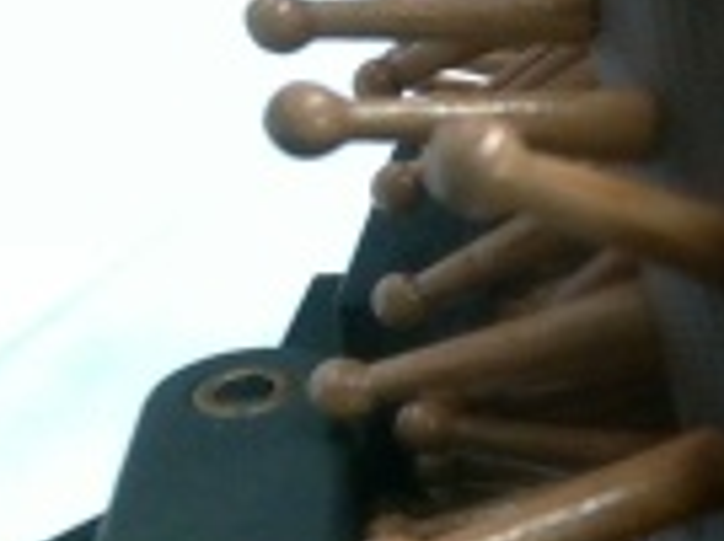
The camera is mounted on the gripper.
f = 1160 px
Which of these is closer to the viewer: the surface at (222, 200) or the surface at (152, 436)?
A) the surface at (222, 200)
B) the surface at (152, 436)
Answer:
B
How far into the scene is the surface at (426, 40), counting from the camera?
A) 13cm
B) 9cm
C) 6cm
Answer:
B
In three-dimensional space, how far apart are the surface at (152, 436) and the surface at (217, 109)?
A) 18cm
B) 26cm
Answer:
B
I want to know how far the surface at (142, 109) is from the camera.
A) 53cm
B) 32cm
Answer:
B
distance the surface at (426, 40) and the surface at (142, 109)
A) 24cm
B) 59cm
C) 38cm
Answer:
A
